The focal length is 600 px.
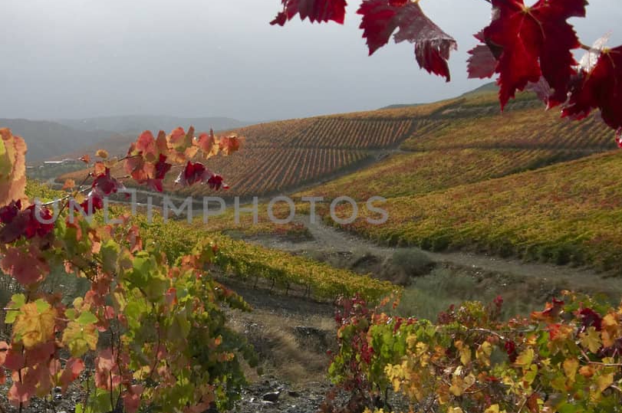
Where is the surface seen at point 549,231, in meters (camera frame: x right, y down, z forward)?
(11.08, 1.21, 31.16)

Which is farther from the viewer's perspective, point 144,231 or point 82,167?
point 144,231

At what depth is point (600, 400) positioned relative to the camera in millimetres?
2331

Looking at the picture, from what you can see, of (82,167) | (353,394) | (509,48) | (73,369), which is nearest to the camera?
(509,48)

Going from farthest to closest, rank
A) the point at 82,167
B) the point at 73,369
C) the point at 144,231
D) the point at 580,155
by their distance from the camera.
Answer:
the point at 580,155, the point at 144,231, the point at 82,167, the point at 73,369

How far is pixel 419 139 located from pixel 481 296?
45.9m

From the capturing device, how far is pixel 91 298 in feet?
7.38

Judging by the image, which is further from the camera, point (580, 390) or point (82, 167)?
point (82, 167)

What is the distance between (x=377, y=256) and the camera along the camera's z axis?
28909 mm

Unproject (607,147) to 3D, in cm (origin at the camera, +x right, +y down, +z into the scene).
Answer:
(2198, -450, 5042)

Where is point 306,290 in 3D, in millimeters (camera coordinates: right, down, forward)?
(-242, 2583, 18805)

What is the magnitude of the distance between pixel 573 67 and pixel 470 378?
3142mm

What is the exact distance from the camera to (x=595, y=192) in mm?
37860

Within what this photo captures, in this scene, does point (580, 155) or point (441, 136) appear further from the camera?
point (441, 136)

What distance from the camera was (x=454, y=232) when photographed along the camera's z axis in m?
32.7

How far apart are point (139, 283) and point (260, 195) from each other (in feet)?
164

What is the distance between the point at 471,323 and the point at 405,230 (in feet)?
99.6

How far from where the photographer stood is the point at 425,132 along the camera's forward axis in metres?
69.5

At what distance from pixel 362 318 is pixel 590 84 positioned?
5.35 meters

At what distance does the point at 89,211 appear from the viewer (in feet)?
7.50

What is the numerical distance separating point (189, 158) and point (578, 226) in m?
31.7

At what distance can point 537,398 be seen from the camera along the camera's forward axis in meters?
3.37

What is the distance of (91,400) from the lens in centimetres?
258
